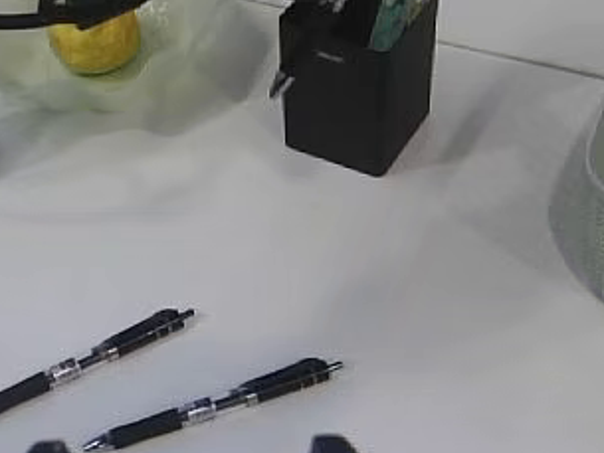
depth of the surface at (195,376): 54.0cm
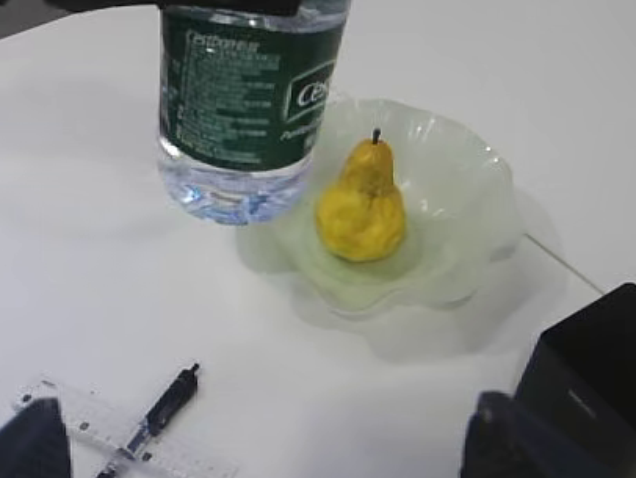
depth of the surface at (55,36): 79.4cm
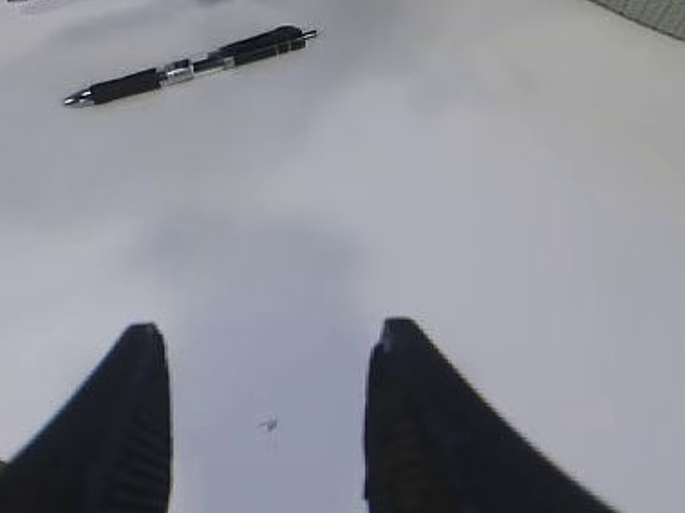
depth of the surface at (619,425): 42.4cm
